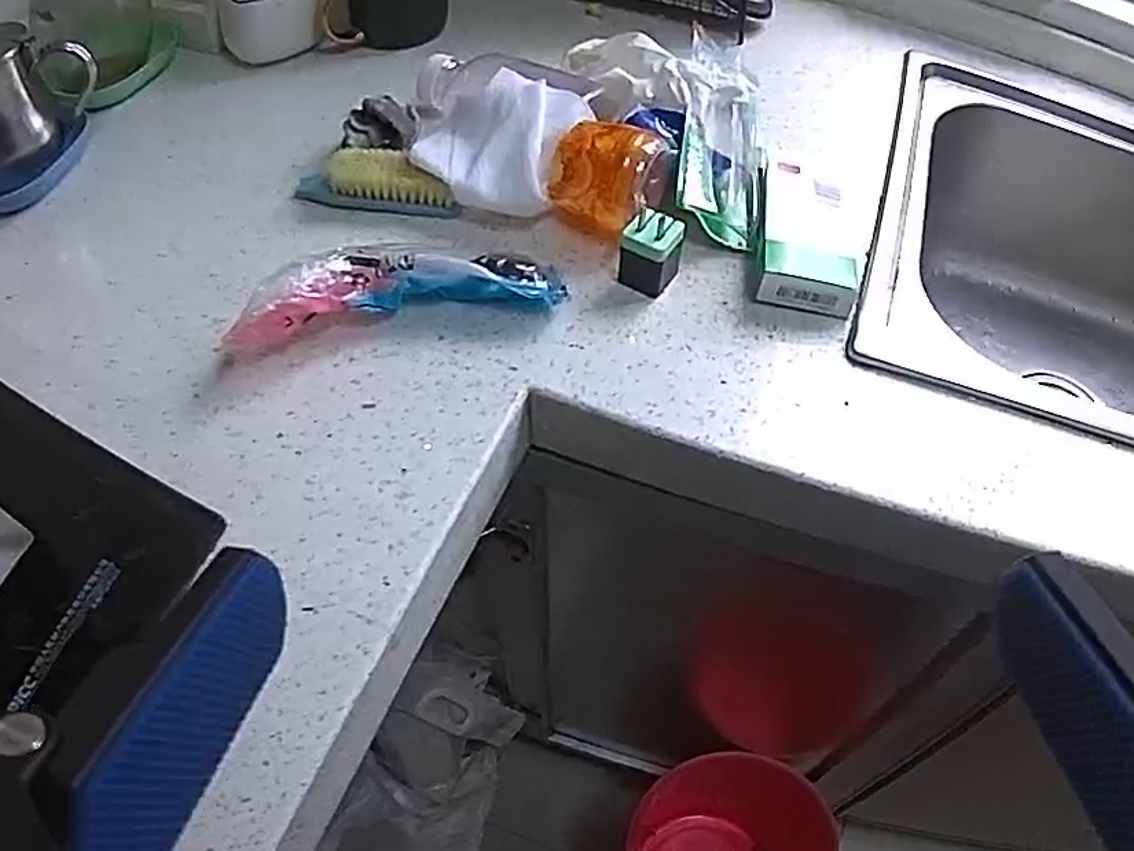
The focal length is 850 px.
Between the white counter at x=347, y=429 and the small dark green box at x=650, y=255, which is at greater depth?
the small dark green box
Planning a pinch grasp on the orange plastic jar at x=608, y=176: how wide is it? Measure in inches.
approximately 2.4 inches
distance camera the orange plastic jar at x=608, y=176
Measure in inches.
approximately 18.3 inches
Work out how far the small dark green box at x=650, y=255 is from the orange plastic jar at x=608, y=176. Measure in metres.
approximately 0.052 metres
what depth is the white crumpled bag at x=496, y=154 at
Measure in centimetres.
approximately 48.8 centimetres
